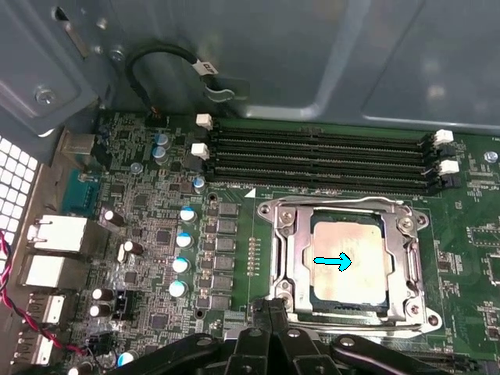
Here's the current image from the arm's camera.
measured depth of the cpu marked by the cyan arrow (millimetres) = 168
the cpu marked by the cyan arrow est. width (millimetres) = 44
